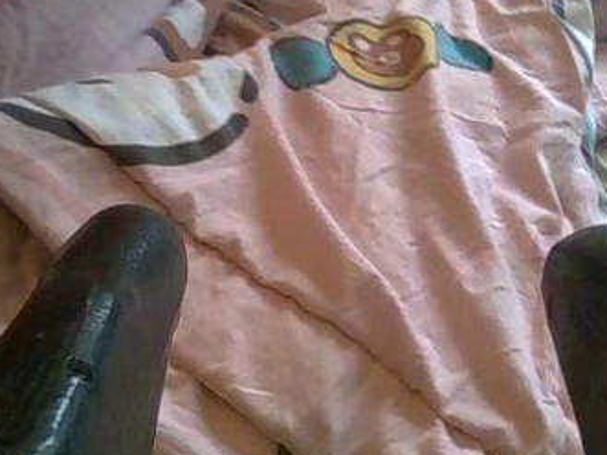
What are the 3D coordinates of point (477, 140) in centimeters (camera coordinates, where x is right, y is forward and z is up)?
(9.8, 41.4, 4.9)

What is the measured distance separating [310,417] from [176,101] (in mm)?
165

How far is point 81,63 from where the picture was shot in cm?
39.1

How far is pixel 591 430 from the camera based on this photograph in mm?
91

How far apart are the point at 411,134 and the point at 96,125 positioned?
170 millimetres

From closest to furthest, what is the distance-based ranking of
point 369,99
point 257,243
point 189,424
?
point 189,424, point 257,243, point 369,99

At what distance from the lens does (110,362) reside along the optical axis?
7.0cm

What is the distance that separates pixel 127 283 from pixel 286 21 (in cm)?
47.6

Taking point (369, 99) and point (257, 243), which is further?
point (369, 99)

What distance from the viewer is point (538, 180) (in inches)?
16.13

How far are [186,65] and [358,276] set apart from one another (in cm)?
14.5

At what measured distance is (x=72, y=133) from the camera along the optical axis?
12.72 inches

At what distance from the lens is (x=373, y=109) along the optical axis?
1.357 ft

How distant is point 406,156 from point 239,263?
0.12m

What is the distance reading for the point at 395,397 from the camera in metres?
0.32

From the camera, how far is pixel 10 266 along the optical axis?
12.05 inches

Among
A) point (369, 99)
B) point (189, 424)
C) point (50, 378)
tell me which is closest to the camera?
point (50, 378)

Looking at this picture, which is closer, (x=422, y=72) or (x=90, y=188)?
(x=90, y=188)

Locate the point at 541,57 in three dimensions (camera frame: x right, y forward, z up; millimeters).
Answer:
(153, 468, 109)

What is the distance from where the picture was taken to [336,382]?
0.31 metres

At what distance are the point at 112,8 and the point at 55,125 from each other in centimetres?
13.5

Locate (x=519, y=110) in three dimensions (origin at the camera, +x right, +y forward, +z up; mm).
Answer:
(129, 436, 70)

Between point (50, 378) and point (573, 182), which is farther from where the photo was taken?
point (573, 182)
